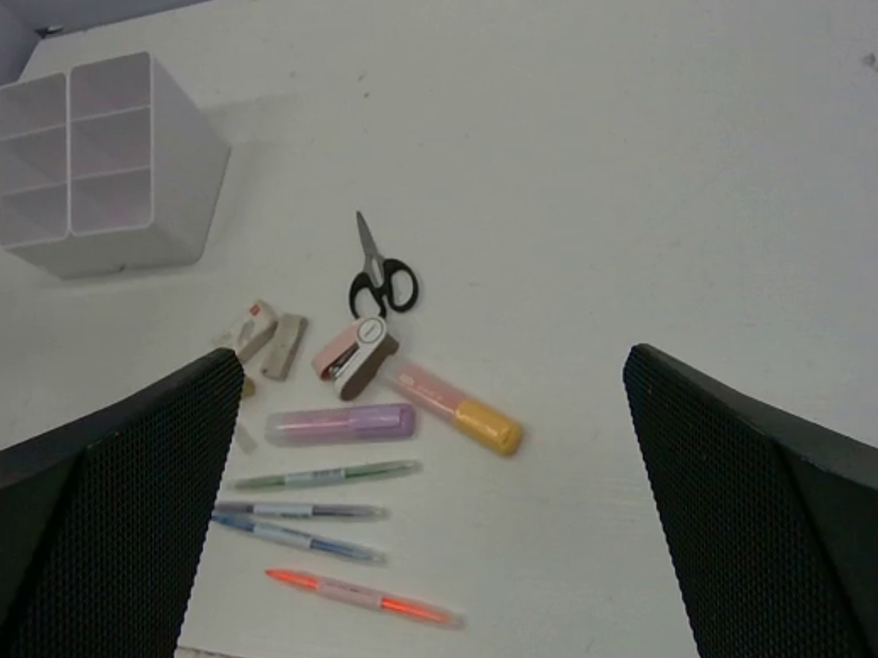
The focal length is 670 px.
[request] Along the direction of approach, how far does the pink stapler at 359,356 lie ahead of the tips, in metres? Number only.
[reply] 0.18
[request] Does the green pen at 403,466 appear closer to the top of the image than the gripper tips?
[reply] no
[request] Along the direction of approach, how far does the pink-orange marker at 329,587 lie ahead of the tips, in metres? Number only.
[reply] 0.03
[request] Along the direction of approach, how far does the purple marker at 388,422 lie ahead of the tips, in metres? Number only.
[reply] 0.13
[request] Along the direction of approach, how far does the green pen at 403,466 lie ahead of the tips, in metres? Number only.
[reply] 0.11
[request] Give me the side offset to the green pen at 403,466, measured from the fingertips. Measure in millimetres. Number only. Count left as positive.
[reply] 23
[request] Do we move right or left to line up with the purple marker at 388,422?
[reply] left
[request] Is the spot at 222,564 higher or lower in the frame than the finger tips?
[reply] lower
